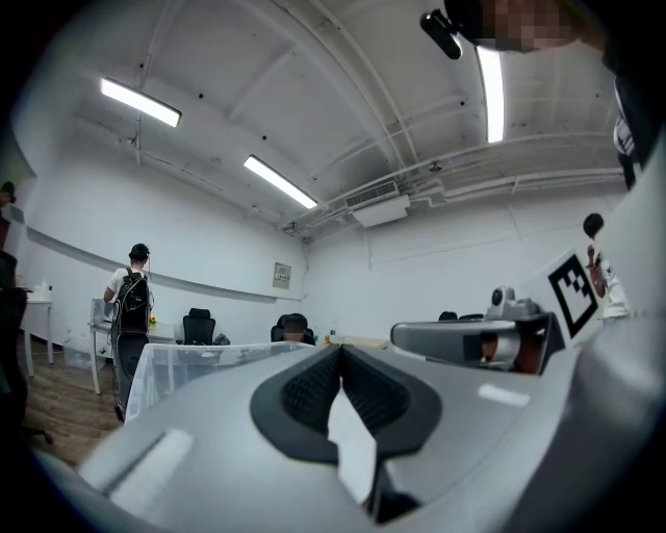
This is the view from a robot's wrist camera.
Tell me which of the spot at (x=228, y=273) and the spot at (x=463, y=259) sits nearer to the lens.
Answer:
the spot at (x=463, y=259)
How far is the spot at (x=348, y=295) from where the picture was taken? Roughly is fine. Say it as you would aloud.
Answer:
two hundred ninety-five centimetres
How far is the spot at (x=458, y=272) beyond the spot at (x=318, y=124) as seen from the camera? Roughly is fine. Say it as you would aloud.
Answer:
thirty-six centimetres
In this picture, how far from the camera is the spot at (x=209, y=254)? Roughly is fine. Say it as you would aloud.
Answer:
two hundred twenty-one centimetres
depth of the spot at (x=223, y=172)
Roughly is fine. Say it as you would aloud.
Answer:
two hundred six centimetres
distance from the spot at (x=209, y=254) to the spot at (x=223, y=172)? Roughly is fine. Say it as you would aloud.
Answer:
one hundred forty centimetres
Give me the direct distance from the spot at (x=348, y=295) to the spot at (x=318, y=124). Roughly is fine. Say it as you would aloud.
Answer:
two hundred seventy-seven centimetres
